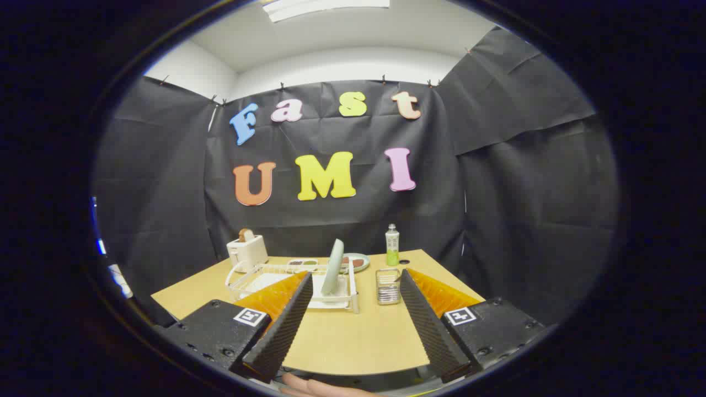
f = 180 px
The toaster near column 247, row 251 is at a depth of 643 millimeters.
The camera is separated from the basket near column 388, row 286 by 481 millimeters.
From where the picture was taken, the dish rack near column 353, row 301 is about 393 millimeters away.
From the viewpoint of this photo, the surface at column 453, row 309 is 74 millimeters away.
From the toaster near column 247, row 251 to the surface at column 244, row 303 it is 722 millimeters.
For the surface at column 300, row 221 versus the plate near column 332, row 267, the deeper object is the surface at column 300, row 221.
In the depth comparison of the flat dish near column 357, row 261 and the surface at column 244, row 303, the closer one is the surface at column 244, row 303.
Of the surface at column 255, row 290 and the surface at column 497, row 270, the more distant from the viewpoint is the surface at column 497, row 270.
